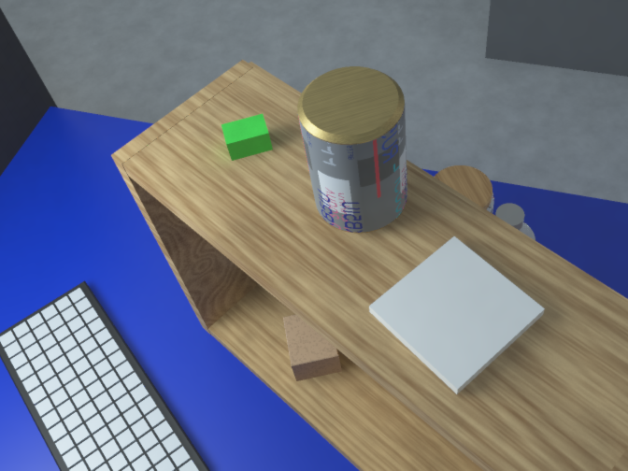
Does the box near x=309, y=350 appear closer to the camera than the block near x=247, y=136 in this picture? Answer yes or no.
No
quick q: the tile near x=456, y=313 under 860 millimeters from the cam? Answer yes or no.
Yes
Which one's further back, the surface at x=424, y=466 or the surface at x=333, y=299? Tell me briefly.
The surface at x=424, y=466, by depth.
